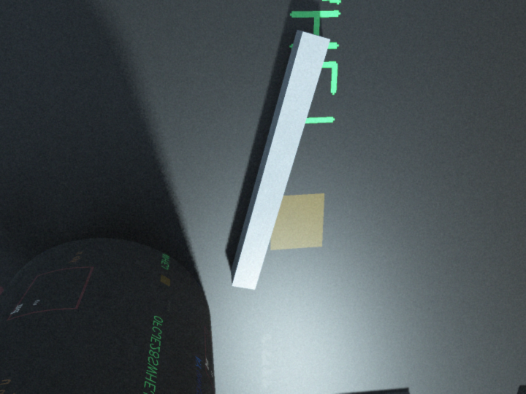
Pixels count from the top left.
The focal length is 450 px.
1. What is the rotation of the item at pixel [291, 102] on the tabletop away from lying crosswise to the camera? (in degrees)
75°.
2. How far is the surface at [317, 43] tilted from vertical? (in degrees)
90°.
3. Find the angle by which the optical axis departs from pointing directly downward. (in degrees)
25°.
